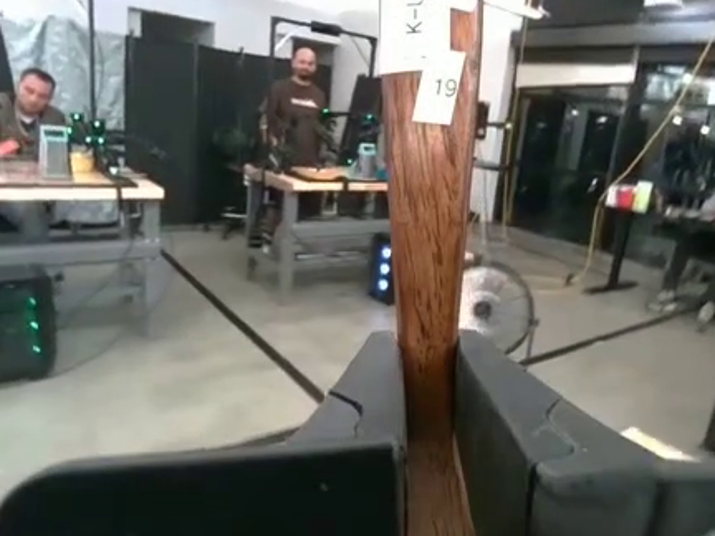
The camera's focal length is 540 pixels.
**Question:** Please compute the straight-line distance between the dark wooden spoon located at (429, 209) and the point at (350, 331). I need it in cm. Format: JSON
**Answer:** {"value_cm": 322.6}

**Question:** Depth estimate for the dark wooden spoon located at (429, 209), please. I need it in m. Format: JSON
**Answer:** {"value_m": 0.089}

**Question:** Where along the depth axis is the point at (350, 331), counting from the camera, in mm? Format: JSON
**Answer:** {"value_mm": 3290}

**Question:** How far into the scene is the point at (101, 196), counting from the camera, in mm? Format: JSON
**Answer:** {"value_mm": 2598}

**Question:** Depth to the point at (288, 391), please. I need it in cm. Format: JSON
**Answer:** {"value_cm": 255.9}

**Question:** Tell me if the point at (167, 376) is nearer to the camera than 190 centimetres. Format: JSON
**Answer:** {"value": false}

